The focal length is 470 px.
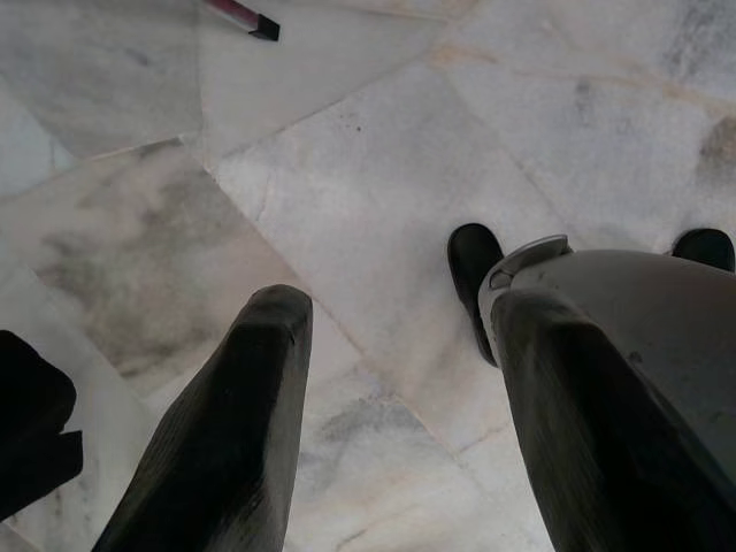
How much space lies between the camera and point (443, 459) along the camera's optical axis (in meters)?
0.655

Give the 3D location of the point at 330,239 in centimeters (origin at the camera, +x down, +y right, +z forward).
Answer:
(-5.0, -5.8, 63.8)

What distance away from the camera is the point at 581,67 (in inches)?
23.18

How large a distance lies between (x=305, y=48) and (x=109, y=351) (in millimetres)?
515

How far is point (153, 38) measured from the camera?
0.630m

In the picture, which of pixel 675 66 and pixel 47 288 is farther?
pixel 47 288

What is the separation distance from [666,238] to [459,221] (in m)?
0.265

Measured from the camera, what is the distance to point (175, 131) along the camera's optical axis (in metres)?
0.642

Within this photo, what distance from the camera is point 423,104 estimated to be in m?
0.608

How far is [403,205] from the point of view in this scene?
24.57 inches

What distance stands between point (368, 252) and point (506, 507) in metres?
0.406

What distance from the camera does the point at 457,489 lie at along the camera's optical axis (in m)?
0.659

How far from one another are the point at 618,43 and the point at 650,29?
0.040 meters

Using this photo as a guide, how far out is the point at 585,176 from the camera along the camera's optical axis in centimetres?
60.1

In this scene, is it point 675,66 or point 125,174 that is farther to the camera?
point 125,174

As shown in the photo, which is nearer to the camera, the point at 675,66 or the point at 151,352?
the point at 675,66

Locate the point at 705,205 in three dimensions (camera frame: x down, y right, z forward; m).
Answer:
(-0.091, 0.422, 0.592)

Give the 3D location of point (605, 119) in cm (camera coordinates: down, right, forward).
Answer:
(-20.0, 29.5, 59.3)

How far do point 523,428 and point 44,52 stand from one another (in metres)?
0.822

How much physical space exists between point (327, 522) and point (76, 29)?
78.2cm

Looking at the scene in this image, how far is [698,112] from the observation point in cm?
58.3
